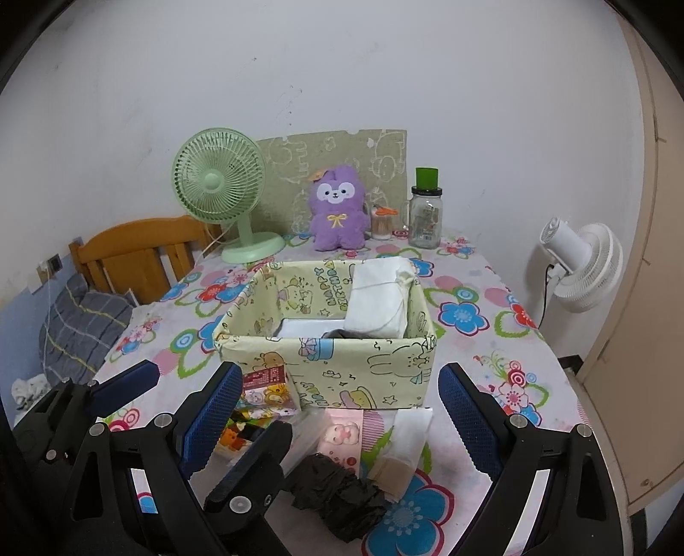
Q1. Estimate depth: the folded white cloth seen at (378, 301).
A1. 281 mm

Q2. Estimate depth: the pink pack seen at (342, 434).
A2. 227 mm

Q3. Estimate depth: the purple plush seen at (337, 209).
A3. 596 mm

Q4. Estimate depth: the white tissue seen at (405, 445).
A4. 207 mm

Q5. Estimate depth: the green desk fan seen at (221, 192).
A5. 481 mm

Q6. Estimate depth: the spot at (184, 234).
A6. 744 mm

